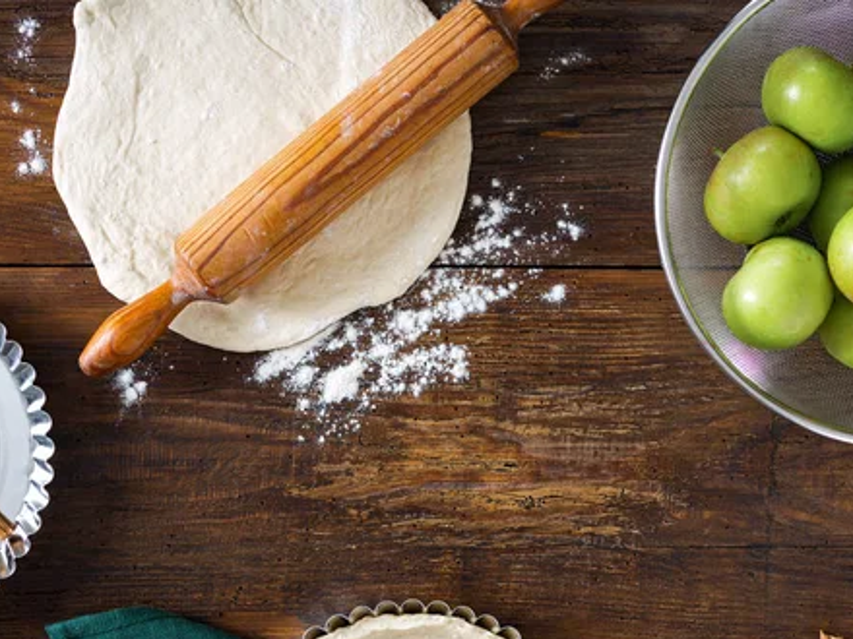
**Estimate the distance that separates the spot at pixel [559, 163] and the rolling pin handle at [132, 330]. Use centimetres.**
27.8 cm

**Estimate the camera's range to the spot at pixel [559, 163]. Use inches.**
37.6 in

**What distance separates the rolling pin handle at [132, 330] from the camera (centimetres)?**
88.7 cm

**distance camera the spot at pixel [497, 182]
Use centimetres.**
95.5 cm

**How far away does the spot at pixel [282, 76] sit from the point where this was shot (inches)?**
36.6 in

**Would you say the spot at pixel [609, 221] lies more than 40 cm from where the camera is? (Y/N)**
Y

